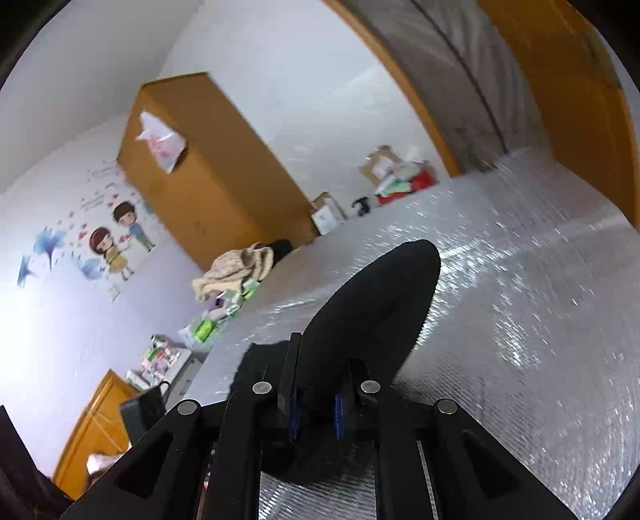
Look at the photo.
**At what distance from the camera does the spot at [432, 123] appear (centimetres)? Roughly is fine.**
105 cm

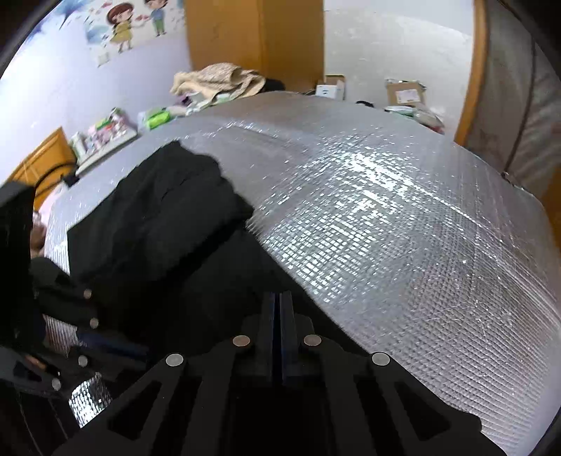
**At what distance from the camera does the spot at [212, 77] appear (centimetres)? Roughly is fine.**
73 cm

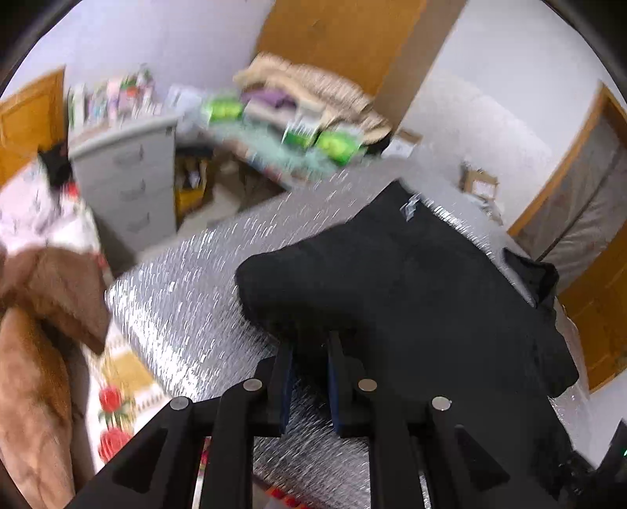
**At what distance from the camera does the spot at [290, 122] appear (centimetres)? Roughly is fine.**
66 cm

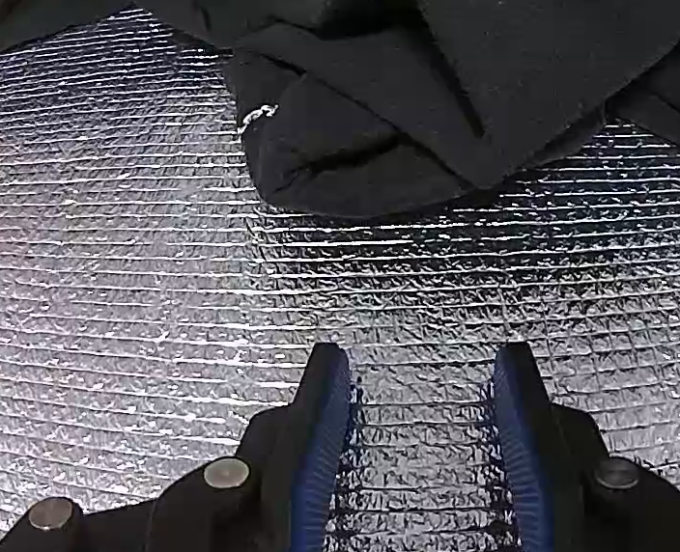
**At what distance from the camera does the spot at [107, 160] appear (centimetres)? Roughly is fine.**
18 cm

